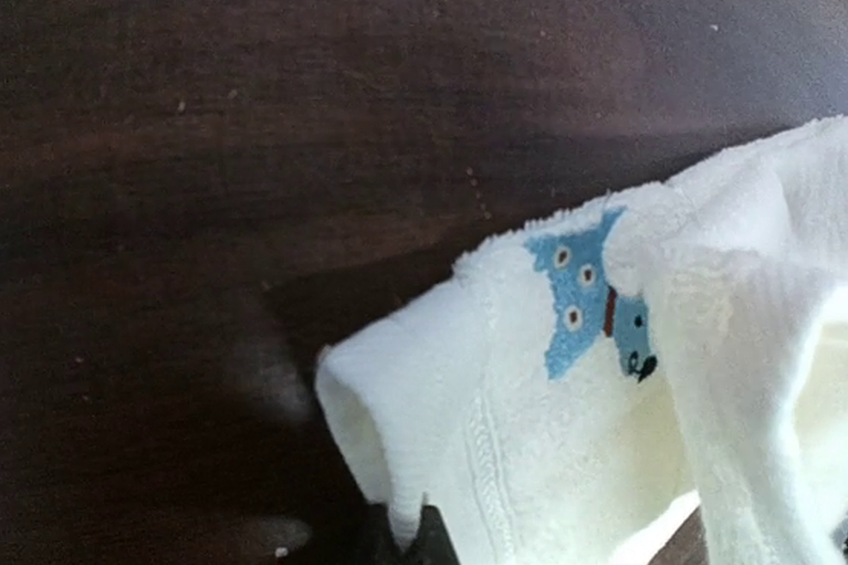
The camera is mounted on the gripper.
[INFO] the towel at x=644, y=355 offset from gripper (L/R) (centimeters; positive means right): 6.0
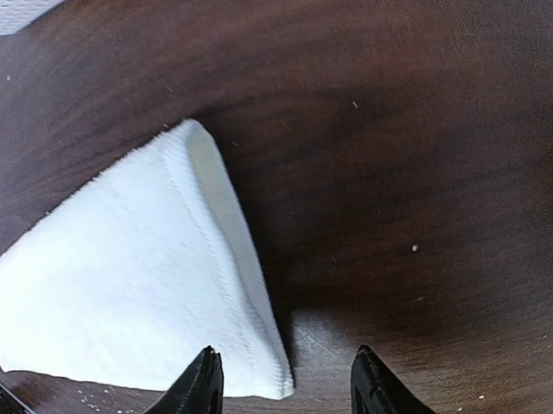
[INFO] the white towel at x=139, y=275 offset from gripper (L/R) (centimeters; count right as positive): -6.8
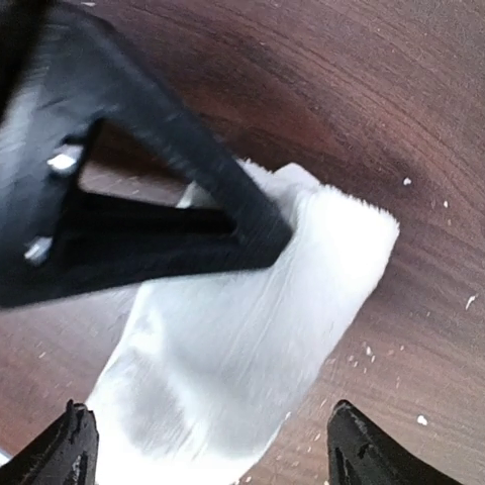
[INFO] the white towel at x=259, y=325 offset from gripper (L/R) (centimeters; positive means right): 1.5
